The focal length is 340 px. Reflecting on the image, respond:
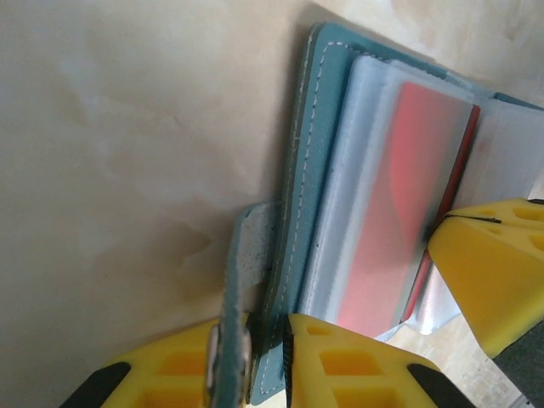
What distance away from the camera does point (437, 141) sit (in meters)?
0.103

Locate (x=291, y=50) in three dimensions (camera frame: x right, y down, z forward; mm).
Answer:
(5, -34, 73)

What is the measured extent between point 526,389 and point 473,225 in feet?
0.161

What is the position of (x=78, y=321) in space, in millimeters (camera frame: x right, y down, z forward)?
(-37, 22, 64)

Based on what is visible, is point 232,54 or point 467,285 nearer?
point 232,54

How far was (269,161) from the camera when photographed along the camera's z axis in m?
0.079

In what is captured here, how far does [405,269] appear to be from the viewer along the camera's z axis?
12.1 cm

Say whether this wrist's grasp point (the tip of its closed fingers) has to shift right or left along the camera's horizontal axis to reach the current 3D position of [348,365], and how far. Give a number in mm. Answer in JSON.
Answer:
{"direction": "right", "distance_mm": 17}

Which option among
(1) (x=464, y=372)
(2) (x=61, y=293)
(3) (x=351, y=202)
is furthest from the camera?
(1) (x=464, y=372)

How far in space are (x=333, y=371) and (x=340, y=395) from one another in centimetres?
1.4

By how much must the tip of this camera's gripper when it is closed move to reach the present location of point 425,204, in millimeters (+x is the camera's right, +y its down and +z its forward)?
(53, -35, 19)

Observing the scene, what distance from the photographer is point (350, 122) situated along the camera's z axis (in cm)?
7.9

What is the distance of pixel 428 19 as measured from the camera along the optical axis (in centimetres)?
9.7

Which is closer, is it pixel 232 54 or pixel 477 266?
pixel 232 54

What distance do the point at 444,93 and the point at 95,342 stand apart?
110mm

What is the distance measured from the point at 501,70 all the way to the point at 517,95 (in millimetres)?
26

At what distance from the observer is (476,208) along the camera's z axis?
0.395ft

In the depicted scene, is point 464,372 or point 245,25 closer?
point 245,25

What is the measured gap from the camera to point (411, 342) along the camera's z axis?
17.3 centimetres

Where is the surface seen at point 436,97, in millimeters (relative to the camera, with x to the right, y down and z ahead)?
(48, -31, 95)

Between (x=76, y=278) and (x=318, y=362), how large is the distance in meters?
0.048

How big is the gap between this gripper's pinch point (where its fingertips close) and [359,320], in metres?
0.037

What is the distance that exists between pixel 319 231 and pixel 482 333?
6.2 centimetres

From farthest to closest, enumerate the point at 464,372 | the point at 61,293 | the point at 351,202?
1. the point at 464,372
2. the point at 351,202
3. the point at 61,293

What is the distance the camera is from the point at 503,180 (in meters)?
0.137

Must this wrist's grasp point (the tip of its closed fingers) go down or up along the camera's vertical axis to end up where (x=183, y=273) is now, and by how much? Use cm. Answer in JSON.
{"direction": "up", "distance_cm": 1.9}

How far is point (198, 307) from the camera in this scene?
0.266 feet
